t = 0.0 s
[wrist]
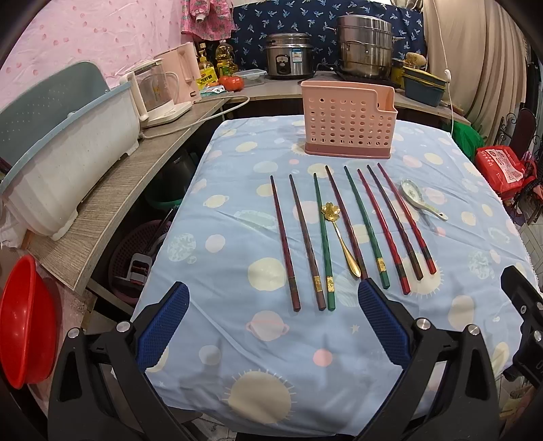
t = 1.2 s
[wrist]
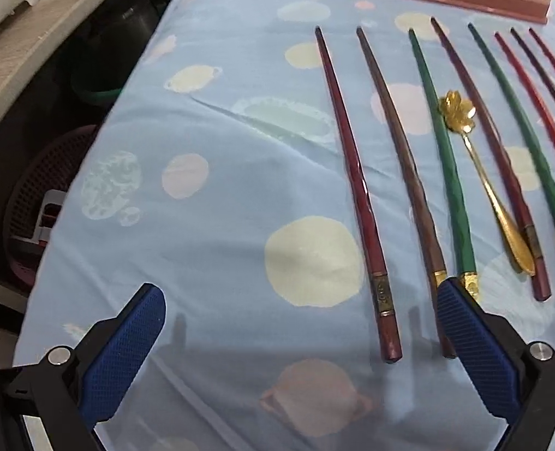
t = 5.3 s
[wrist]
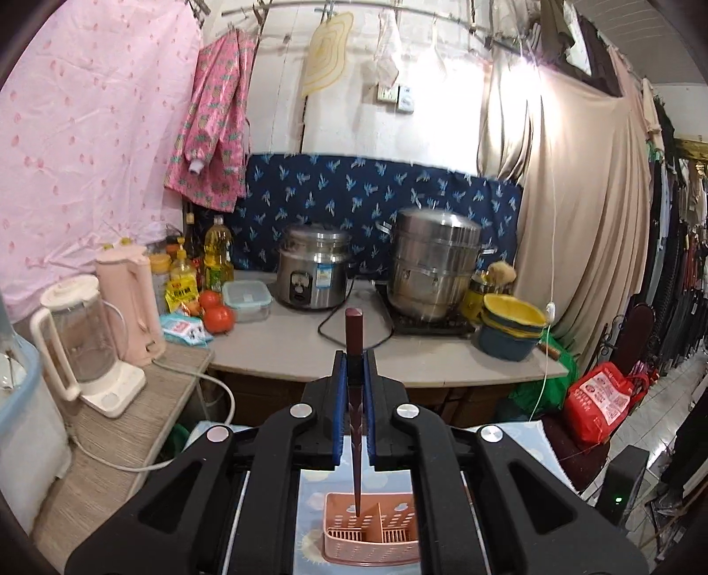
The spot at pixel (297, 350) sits 67.8 centimetres from the camera.
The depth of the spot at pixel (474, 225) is 74.2 centimetres.
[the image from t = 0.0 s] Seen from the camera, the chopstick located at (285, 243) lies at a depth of 27.0 centimetres.
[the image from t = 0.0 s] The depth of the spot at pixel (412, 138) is 44.1 centimetres.
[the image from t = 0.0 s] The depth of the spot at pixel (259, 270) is 24.9 centimetres.
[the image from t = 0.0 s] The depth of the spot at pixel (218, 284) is 24.2 centimetres.
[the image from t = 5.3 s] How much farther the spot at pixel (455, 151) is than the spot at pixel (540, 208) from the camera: 20.0 centimetres.
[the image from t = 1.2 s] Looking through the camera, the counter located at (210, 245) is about 16.7 centimetres away.
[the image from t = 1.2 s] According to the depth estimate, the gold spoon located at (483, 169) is 16.3 centimetres from the camera.
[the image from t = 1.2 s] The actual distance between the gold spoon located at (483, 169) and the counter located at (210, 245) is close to 15.5 centimetres.
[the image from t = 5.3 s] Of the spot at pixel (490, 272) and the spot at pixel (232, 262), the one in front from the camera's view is the spot at pixel (490, 272).
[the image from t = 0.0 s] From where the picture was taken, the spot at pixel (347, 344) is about 17.5 centimetres away.
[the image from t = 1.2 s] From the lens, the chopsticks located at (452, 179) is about 16.0 centimetres away.
